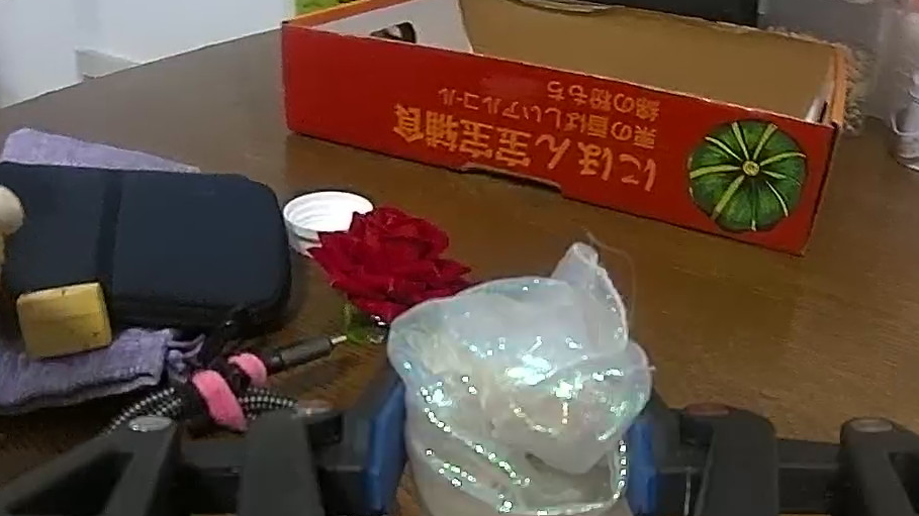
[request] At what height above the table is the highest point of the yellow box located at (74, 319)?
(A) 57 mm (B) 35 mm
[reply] B
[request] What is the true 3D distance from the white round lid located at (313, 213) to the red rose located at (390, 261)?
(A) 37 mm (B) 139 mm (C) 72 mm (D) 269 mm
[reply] C
